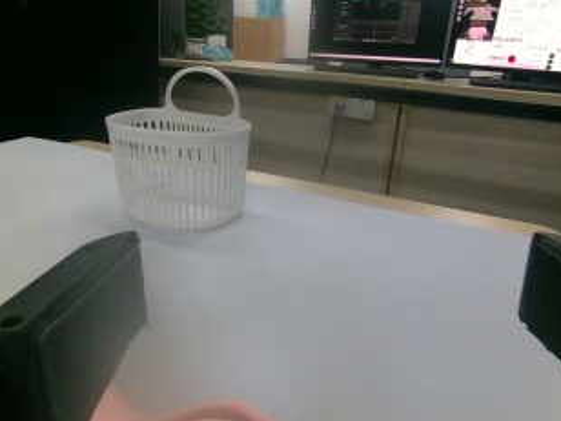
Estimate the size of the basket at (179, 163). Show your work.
Actual span: about 12.6 cm
Opposite edges: (115, 164), (247, 139)
Apparent span = sqrt((247 - 115)^2 + (164 - 139)^2) = 134 px
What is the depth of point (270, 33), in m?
2.247
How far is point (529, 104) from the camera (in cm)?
108.7
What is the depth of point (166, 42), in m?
2.070
